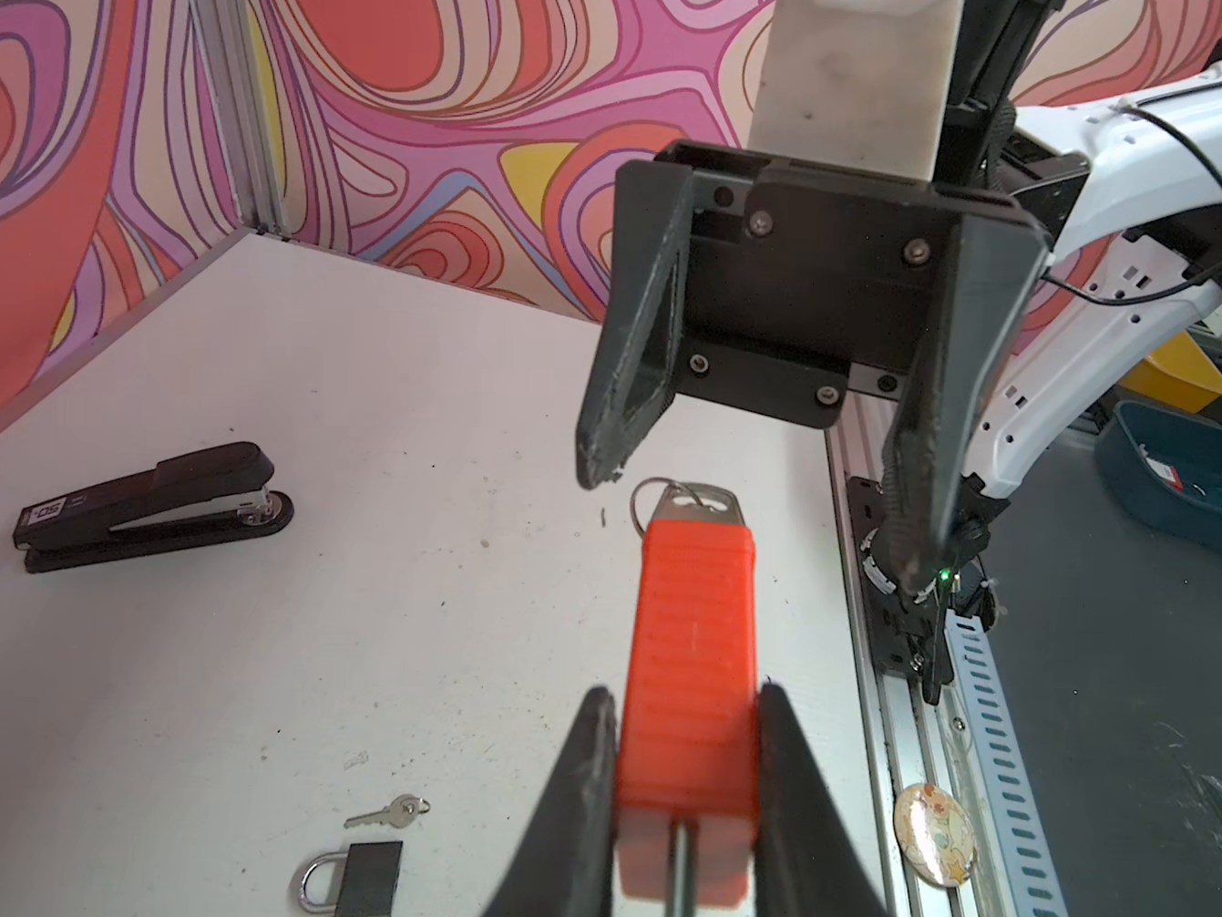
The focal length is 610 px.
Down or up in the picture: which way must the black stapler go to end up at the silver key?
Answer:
down
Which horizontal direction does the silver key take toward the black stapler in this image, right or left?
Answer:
left
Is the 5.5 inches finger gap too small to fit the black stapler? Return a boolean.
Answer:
false
